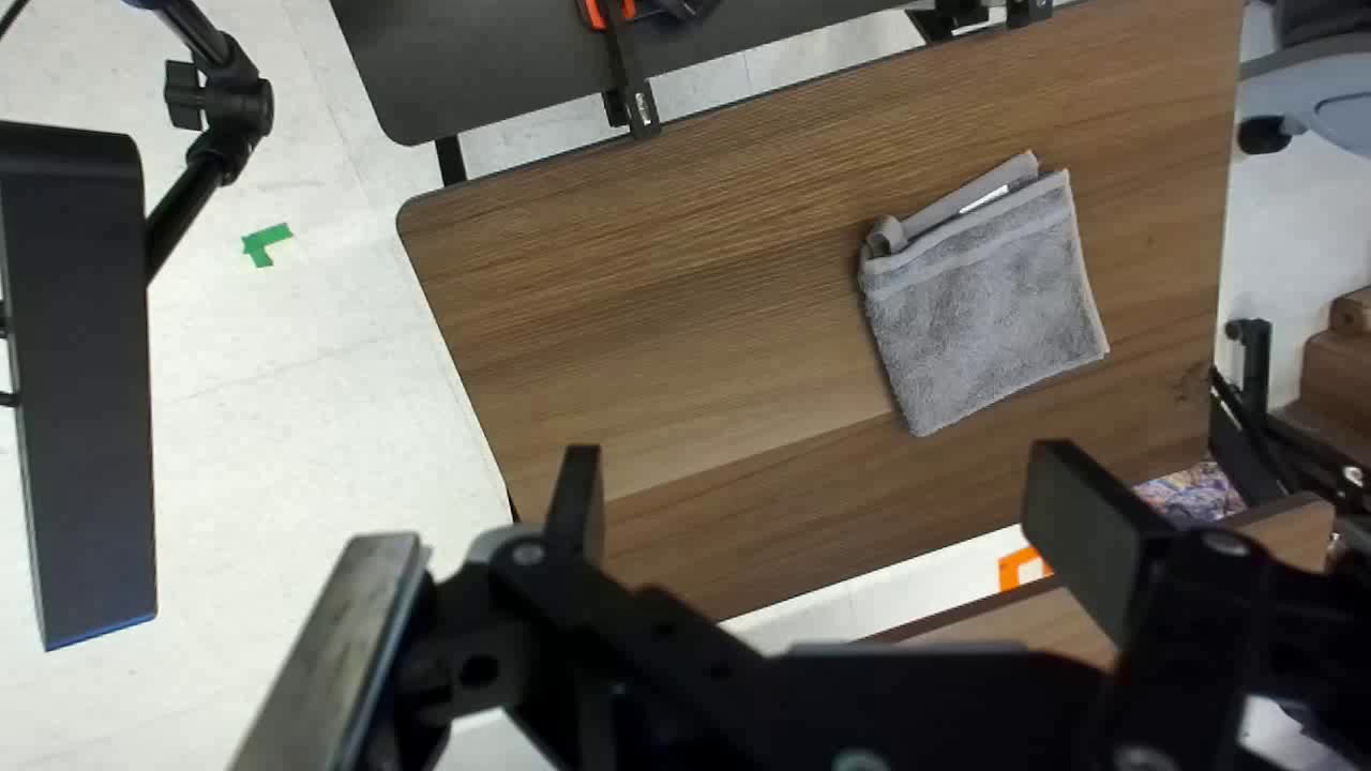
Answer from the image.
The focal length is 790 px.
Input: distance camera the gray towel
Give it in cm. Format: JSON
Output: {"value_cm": 62.4}
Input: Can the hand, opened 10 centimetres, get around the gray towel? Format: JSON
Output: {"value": false}
